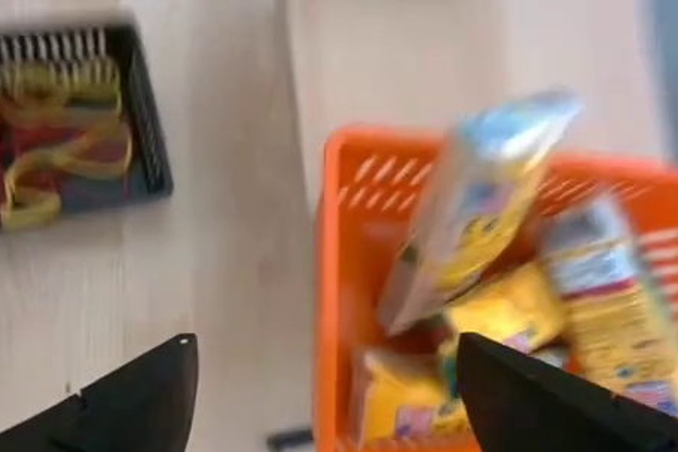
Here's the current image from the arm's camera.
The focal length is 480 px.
From the hand's current position, the black basket at (9, 127) is to the left.
Measured in the wrist cam image, the black basket at (9, 127)'s vertical distance from the end effector's aim line is 34 mm up.
Seen from the camera, the black basket at (9, 127) lies at a depth of 307 mm.
